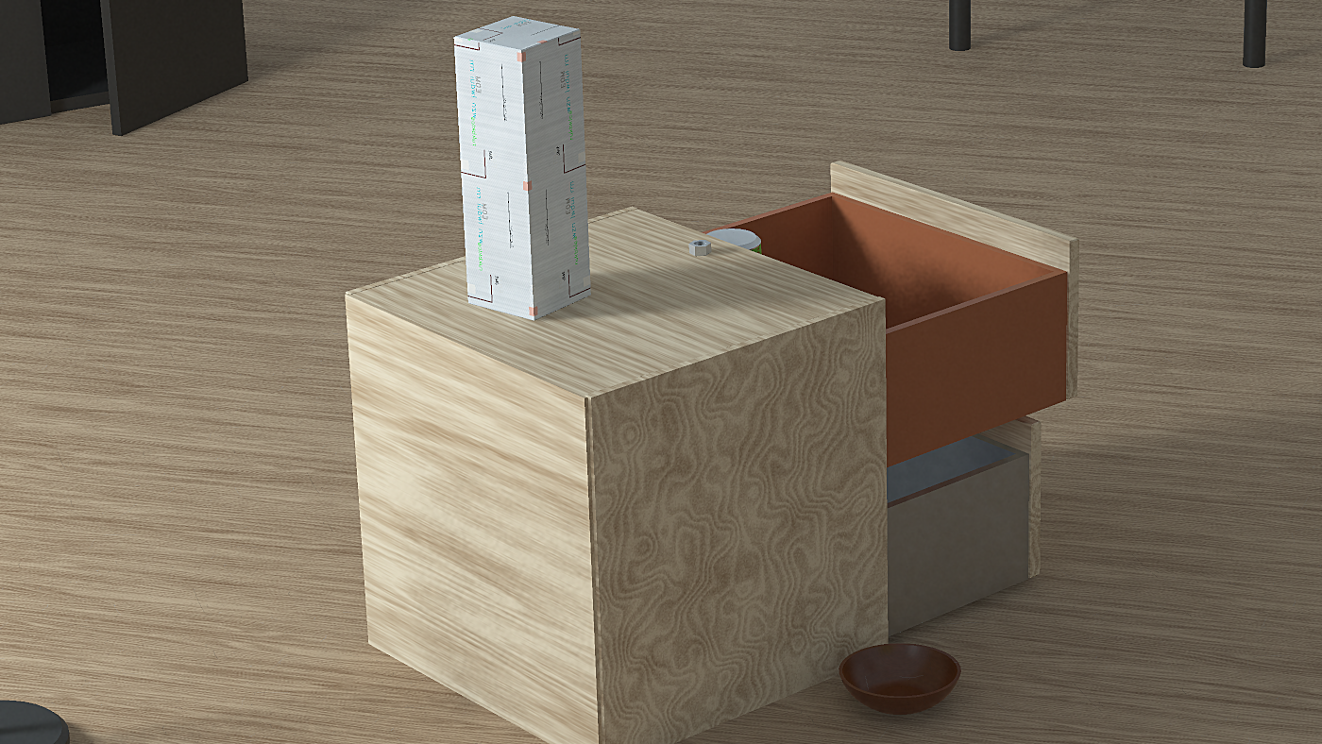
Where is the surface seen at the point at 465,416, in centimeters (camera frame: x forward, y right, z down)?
(278.8, -15.5, 3.5)

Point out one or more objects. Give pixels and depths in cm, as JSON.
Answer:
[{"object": "bowl", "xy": [900, 677], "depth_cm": 289.2}]

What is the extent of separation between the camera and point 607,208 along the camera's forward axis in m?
4.03

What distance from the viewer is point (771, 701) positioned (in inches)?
113.03

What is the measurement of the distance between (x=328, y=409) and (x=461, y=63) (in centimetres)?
79.0

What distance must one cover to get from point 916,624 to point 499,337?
464mm

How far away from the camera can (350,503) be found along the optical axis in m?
3.27

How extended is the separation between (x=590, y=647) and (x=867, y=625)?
0.29 metres

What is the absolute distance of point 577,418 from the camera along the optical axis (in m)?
2.67

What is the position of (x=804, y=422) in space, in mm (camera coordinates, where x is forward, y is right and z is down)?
(2809, 114, 40)

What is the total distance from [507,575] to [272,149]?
1.57 m

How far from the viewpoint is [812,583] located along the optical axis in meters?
2.87

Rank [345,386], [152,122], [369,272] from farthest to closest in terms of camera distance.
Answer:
[152,122] → [369,272] → [345,386]

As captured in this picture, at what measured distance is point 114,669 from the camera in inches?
116.72

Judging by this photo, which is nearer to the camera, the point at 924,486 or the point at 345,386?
the point at 924,486

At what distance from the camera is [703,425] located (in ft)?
8.98

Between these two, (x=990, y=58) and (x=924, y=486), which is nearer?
(x=924, y=486)

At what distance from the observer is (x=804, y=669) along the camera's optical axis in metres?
2.89
